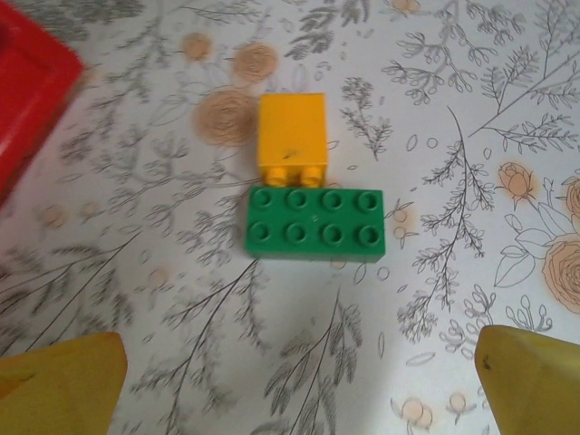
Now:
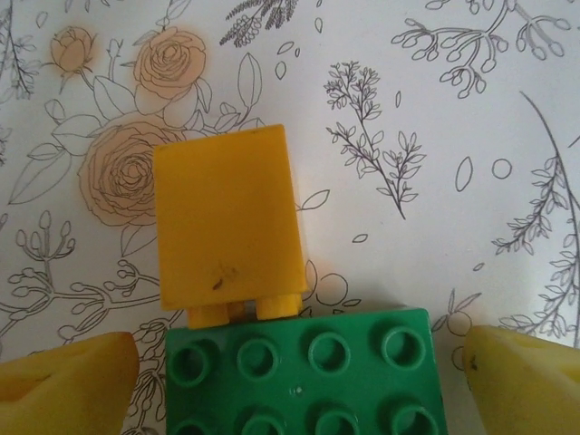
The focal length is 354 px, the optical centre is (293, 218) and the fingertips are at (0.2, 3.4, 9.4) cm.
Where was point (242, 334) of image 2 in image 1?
[291, 189]
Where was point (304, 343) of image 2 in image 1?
[321, 196]
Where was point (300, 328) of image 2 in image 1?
[319, 191]
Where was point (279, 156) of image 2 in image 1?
[321, 107]
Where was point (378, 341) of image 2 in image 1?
[357, 198]
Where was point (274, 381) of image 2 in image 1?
[304, 211]
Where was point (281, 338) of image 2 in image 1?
[310, 193]
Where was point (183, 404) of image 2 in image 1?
[258, 215]
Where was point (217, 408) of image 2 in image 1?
[275, 220]
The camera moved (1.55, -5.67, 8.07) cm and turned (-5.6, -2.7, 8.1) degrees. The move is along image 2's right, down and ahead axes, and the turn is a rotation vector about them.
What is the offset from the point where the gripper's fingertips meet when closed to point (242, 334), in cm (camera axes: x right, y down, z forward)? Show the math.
Match in image 1: (291, 189)
Lens distortion: small
Without the rotation = (291, 189) rotated by (5.6, 2.7, -8.1) degrees = (301, 153)
Disparity in y = 153 - 334 = -181 px
Pixels from centre = 153 - 218 = -65 px
Depth = (focal length * move down - pixels from centre * move ahead) / disparity = (354 * (-5.67) - (-65) * 8.07) / (-181) = (-2007.18 - (-524.55)) / (-181) = -1482.63 / (-181) = 8.2 cm
Right of the camera = (x - centre x) * depth / focal length = (242 - 293) * 8.2 / 354 = -1.2 cm
Down from the camera = (y - centre y) * depth / focal length = (334 - 218) * 8.2 / 354 = 2.7 cm
Offset = (right, down, depth) - fingertips = (-1.2, 2.7, 8.2) - (0.2, 3.4, 9.4) = (-1.4, -0.7, -1.2) cm
Between the fingers? maybe
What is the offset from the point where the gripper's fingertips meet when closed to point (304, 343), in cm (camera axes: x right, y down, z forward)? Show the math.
Match in image 1: (321, 196)
Lens distortion: small
Without the rotation = (321, 196) rotated by (5.6, 2.7, -8.1) degrees = (332, 156)
Disparity in y = 156 - 343 = -187 px
Pixels from centre = 156 - 218 = -62 px
Depth = (focal length * move down - pixels from centre * move ahead) / disparity = (354 * (-5.67) - (-62) * 8.07) / (-187) = (-2007.18 - (-500.34)) / (-187) = -1506.84 / (-187) = 8.1 cm
Right of the camera = (x - centre x) * depth / focal length = (304 - 293) * 8.1 / 354 = 0.3 cm
Down from the camera = (y - centre y) * depth / focal length = (343 - 218) * 8.1 / 354 = 2.9 cm
Offset = (right, down, depth) - fingertips = (0.3, 2.9, 8.1) - (0.2, 3.4, 9.4) = (0.1, -0.5, -1.3) cm
Between the fingers? maybe
